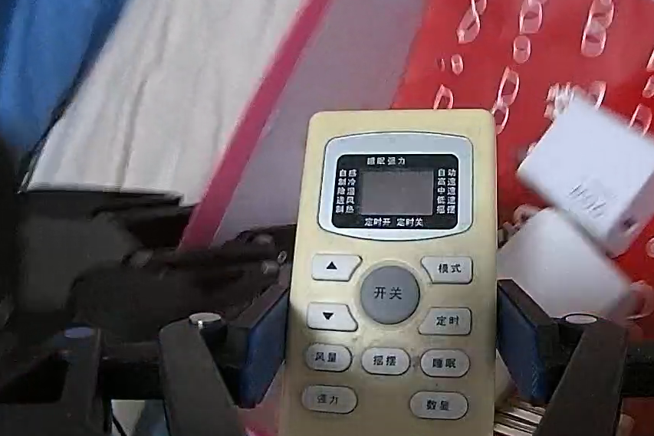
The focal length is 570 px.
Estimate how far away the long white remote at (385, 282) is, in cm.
13.1
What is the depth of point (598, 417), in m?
0.065
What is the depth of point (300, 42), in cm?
26.7
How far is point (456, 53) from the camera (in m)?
0.330
